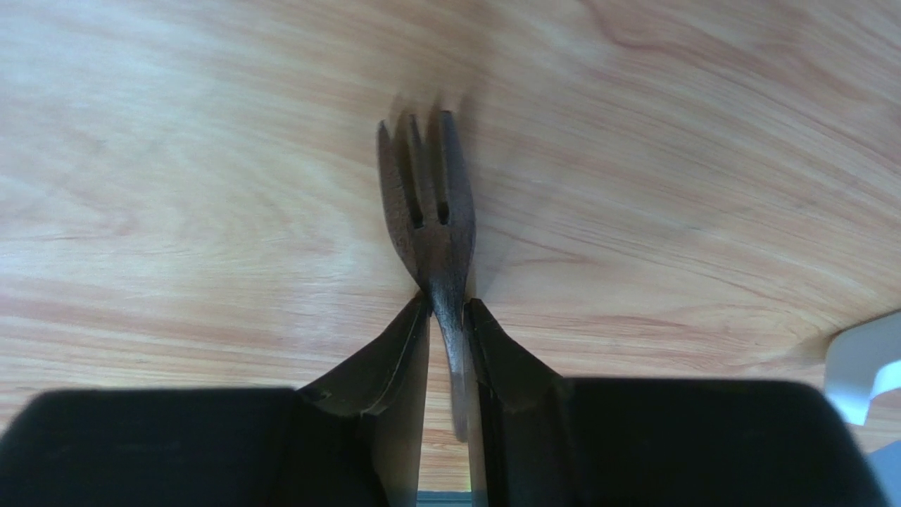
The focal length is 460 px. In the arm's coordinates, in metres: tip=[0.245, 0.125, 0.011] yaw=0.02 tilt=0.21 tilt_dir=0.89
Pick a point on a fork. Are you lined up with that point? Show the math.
Fork: pixel (428, 212)
Spot straight below the gripper: (442, 304)
Offset right in the image: about -0.003 m
Offset up in the image: about 0.040 m
Image right, in the arm's axes = (cos(yaw), sin(yaw)) = (cos(0.02), sin(0.02)) = (1.000, 0.020)
Image up, in the arm's axes = (-sin(yaw), cos(yaw)) = (-0.020, 1.000)
Move = offset right * image right + offset up * image up = -0.003 * (1.000, 0.020) + 0.040 * (-0.020, 1.000) = (-0.004, 0.040) m
Target = tip + move = (0.245, 0.125) + (-0.004, 0.040) = (0.241, 0.165) m
Length of the move = sqrt((-0.004)^2 + 0.040^2) = 0.040 m
Lined up (within 0.02 m)? 0.040 >= 0.02, so no
